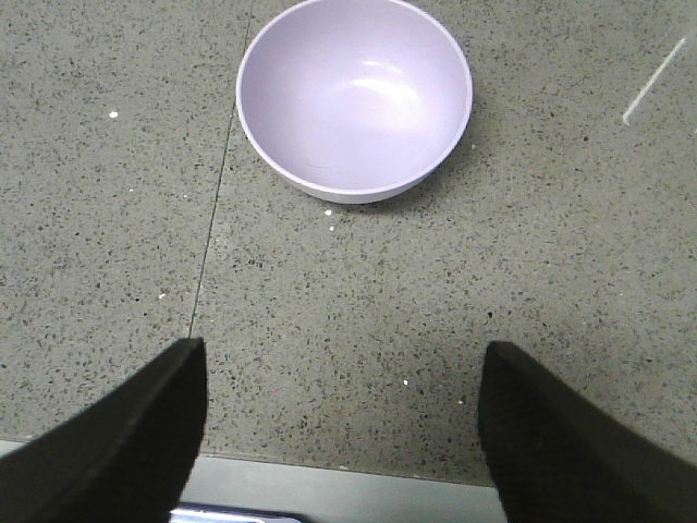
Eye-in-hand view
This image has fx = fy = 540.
Looking at this photo, what's the depth of point 285,465? (Unit: millimetres) Roughly is fine. Digits only.
Answer: 294
How far is point 285,465 located from point 281,426? (Unit: millimetres) Roughly is fine. Digits only.
Answer: 20
If I'm looking through this camera, how far away is point 400,278? (Unit: millimetres) Roughly is fine. Digits only.
Answer: 329
